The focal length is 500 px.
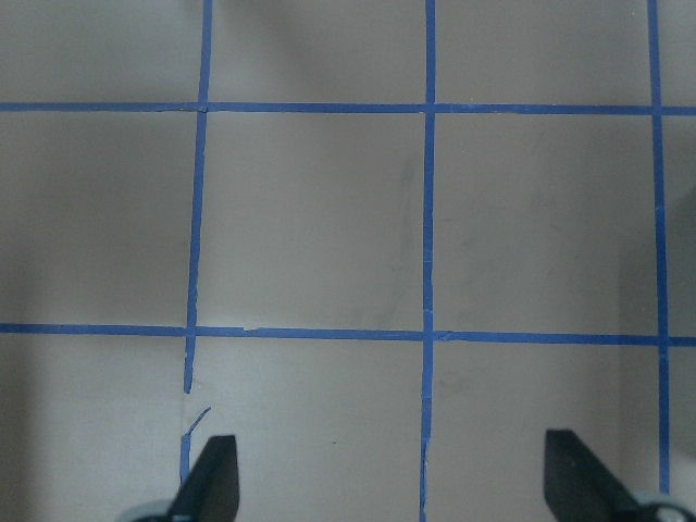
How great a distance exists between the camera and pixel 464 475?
1.669 feet

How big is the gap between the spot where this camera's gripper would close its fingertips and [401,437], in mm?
376

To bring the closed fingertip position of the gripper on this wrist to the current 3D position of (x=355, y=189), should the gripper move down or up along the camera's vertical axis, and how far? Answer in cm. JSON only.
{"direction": "up", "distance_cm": 13.2}

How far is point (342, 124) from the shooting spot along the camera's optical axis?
1.762ft

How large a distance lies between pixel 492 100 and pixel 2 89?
0.535 m

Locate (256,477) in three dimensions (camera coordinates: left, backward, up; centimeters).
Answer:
(10.1, -51.5, -22.6)

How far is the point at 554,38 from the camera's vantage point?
53.6cm

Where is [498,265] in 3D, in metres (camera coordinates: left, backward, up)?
(-0.150, -0.522, -0.008)

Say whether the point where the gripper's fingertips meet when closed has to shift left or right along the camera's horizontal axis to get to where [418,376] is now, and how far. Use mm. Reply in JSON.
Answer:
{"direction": "right", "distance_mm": 55}

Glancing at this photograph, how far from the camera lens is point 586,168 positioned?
1.726 feet

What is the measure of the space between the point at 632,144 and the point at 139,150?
0.523m

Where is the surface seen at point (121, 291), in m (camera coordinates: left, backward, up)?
(0.247, -0.532, -0.036)

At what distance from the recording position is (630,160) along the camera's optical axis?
20.68 inches

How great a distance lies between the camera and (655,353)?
1.676 ft

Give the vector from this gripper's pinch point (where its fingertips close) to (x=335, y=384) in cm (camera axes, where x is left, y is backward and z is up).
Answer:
(3.1, -35.9, -7.1)

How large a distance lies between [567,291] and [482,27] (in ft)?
0.968

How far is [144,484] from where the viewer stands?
20.38 inches

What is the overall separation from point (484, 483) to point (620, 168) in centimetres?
35.5

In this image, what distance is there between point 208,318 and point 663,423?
47.8cm

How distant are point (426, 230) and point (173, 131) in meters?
0.292

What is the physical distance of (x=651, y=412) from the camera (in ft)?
1.664

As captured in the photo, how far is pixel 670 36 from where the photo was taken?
53.2 cm
